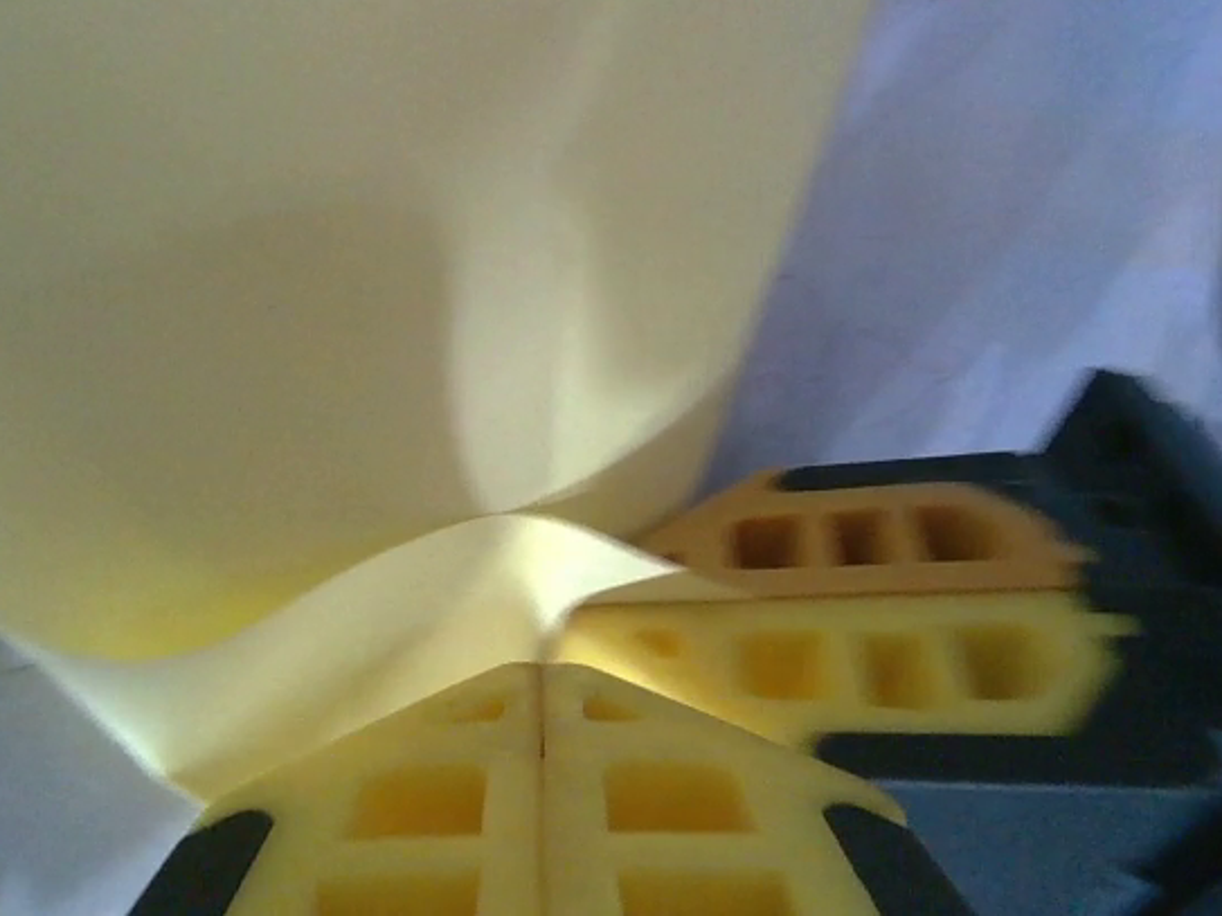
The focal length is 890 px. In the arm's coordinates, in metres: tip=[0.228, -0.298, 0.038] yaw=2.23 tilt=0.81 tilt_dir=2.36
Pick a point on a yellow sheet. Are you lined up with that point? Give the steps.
Yellow sheet: at (374, 167)
Going straight down, the gripper lands at: (435, 642)
Offset right in the image ≈ -0.003 m
Offset up in the image ≈ 0.054 m
Image right, in the arm's axes = (cos(yaw), sin(yaw)) = (cos(2.23), sin(2.23)) = (-0.612, 0.790)
Image up, in the arm's axes = (-sin(yaw), cos(yaw)) = (-0.790, -0.612)
Move = offset right × image right + offset up × image up = -0.003 × (-0.612, 0.790) + 0.054 × (-0.790, -0.612) = (-0.041, -0.035) m
Goal = tip + move = (0.228, -0.298) + (-0.041, -0.035) = (0.187, -0.333) m
Distance to move = √((-0.041)² + (-0.035)²) = 0.054 m
Lined up (within 0.02 m)? 0.054 ≥ 0.02, so no
